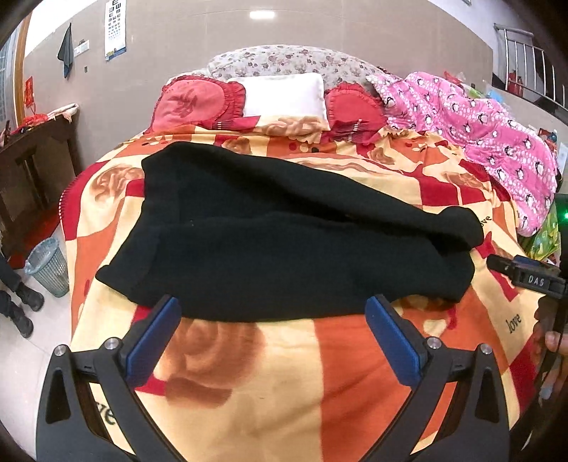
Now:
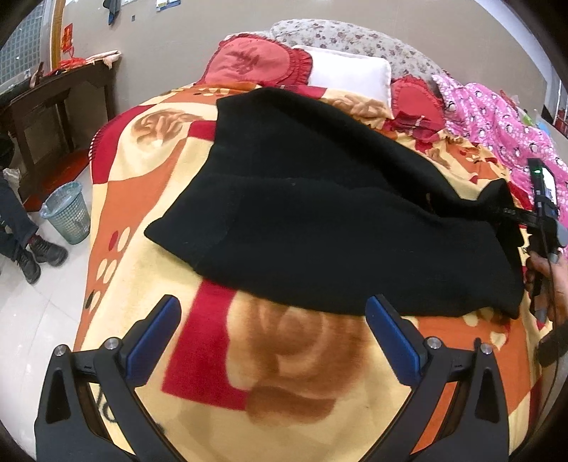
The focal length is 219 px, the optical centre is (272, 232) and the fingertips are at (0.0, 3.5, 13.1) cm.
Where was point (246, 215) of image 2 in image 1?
[161, 255]
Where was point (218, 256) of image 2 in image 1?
[145, 288]
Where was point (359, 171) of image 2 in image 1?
[265, 199]
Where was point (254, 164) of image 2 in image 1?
[174, 212]
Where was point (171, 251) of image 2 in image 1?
[114, 288]
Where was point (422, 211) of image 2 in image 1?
[324, 222]
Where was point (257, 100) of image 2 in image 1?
[173, 156]
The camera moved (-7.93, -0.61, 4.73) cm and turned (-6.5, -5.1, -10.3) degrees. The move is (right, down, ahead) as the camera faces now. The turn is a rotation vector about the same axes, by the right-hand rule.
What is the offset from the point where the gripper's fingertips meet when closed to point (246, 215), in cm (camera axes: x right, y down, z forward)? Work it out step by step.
In image 1: (161, 255)
Lens distortion: too large to triangulate
Depth by eye: about 17.3 cm
Right of the camera = (x - centre x) * depth / focal length = (246 - 272) * 17.3 / 219 = -2.1 cm
Down from the camera = (y - centre y) * depth / focal length = (215 - 232) * 17.3 / 219 = -1.3 cm
From the fingertips = (right, down, depth) - fingertips = (-2.1, -1.3, 17.3) - (0.0, 3.5, 13.1) = (-2.1, -4.8, 4.2) cm
Would the fingertips close on that exact spot? no
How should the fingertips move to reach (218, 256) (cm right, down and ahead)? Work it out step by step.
In image 1: (145, 288)
Lens distortion: too large to triangulate
Depth by eye: about 15.1 cm
Right of the camera: about -3.9 cm
Down from the camera: about 1.7 cm
From the fingertips = (right, down, depth) - fingertips = (-3.9, 1.7, 15.1) - (0.0, 3.5, 13.1) = (-3.9, -1.8, 2.0) cm
Would the fingertips close on that exact spot? no
